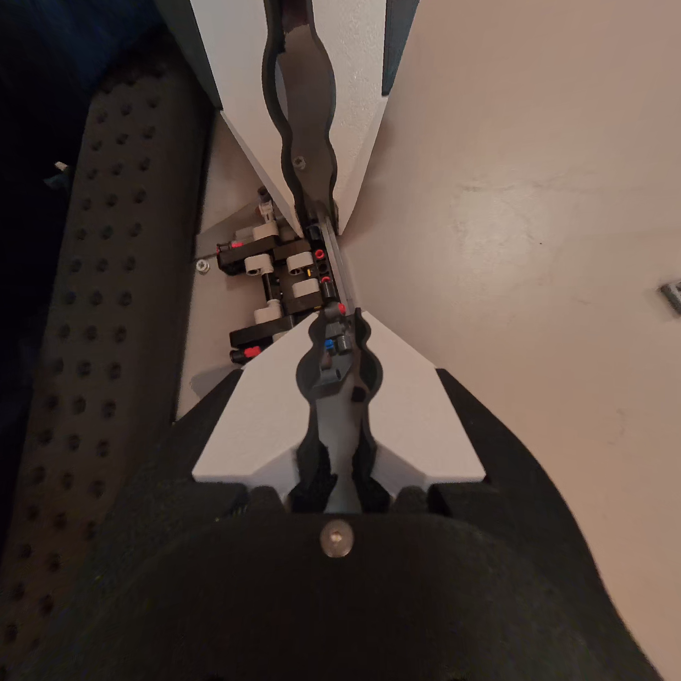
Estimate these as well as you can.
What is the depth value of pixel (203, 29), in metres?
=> 0.101 metres
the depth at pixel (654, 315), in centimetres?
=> 12.8 centimetres
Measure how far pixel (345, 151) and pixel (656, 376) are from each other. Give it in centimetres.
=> 16.8 centimetres
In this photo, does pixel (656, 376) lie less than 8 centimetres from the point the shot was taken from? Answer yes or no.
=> no
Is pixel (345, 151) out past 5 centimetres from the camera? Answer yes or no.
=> yes
